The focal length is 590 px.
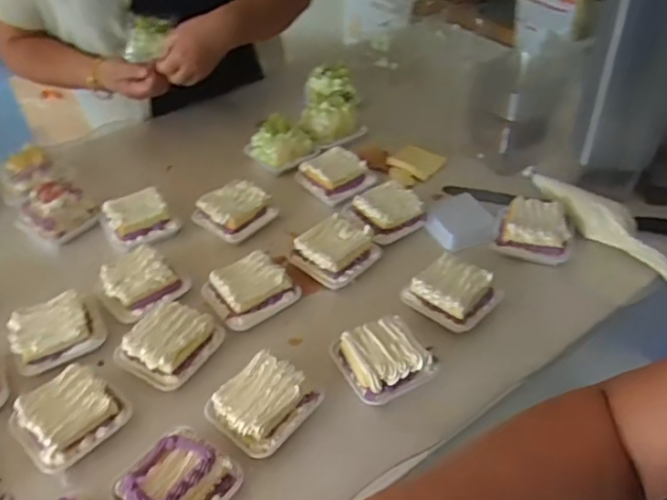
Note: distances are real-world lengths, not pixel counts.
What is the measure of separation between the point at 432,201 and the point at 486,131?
5.97 inches

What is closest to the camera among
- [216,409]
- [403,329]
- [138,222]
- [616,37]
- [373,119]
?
[216,409]

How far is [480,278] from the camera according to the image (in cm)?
69.9

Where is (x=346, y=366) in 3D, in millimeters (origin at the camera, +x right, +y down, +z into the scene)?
(14, 126, 642)

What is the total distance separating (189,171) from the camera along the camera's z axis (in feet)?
3.881

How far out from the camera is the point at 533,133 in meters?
0.910

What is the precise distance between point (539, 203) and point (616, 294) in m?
0.156

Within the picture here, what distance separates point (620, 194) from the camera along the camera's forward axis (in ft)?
2.840

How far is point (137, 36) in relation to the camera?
37.31 inches

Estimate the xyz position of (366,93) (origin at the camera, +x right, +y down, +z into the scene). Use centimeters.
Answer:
(6.2, -29.4, 111.1)

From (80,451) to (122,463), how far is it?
54mm

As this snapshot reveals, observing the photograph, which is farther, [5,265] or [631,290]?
[5,265]

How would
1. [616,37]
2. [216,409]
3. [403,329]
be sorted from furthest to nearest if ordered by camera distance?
[616,37] → [403,329] → [216,409]

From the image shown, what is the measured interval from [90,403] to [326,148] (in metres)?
0.522

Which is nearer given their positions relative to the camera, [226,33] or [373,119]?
[226,33]

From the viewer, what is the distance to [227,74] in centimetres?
118.0

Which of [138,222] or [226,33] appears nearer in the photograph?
[138,222]

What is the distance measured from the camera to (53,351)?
667mm

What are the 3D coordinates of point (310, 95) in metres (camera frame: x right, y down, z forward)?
(-0.041, -0.280, 1.073)

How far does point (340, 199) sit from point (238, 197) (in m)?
0.148

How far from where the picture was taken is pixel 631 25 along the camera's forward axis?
0.737 m

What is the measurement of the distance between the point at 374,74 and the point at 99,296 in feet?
2.108

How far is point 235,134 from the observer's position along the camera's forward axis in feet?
3.983
